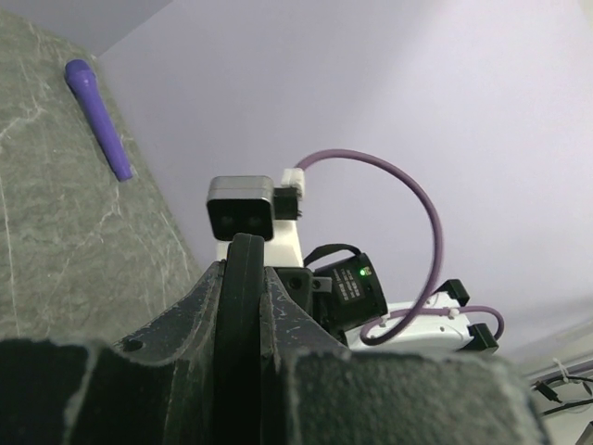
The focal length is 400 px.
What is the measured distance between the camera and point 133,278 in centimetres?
61.1

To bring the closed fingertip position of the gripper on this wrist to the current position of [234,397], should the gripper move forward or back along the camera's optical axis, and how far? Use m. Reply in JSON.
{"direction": "back", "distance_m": 0.056}

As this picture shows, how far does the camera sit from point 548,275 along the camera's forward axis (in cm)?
83.7

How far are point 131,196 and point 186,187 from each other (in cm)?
16.3

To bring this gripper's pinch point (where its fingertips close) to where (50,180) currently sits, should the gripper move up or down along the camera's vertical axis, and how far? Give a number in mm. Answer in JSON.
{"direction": "up", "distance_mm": 78}

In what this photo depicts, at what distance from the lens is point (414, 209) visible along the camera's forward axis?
807 mm

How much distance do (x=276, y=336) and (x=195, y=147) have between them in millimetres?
826

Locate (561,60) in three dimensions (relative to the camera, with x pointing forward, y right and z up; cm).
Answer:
(78.8, 49.4, 30.2)

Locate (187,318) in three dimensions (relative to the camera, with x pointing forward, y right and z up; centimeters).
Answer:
(9.0, -2.5, -2.2)

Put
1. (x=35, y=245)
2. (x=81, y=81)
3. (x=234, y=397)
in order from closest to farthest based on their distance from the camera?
(x=234, y=397)
(x=35, y=245)
(x=81, y=81)

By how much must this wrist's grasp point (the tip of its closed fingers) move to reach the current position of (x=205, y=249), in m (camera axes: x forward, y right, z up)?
(0.724, -0.184, -0.042)

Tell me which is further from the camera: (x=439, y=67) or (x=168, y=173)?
(x=168, y=173)

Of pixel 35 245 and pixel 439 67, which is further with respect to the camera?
pixel 439 67

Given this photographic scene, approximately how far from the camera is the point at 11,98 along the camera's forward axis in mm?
537

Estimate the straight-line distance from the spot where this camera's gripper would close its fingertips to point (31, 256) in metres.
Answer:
0.421

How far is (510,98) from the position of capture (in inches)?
31.47

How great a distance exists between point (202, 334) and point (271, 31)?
33.04 inches

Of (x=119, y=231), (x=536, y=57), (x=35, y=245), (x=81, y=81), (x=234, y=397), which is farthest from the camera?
(x=536, y=57)

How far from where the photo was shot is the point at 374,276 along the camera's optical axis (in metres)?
0.362

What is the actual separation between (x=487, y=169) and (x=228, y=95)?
543 mm

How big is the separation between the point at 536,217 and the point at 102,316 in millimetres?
804

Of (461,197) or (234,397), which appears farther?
(461,197)

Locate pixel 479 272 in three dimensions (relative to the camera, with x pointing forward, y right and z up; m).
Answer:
(0.842, 0.369, -0.101)

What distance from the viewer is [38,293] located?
17.03 inches

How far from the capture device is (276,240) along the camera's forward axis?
0.934ft

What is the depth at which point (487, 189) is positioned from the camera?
0.822m

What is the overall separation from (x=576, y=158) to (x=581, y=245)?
0.171 metres
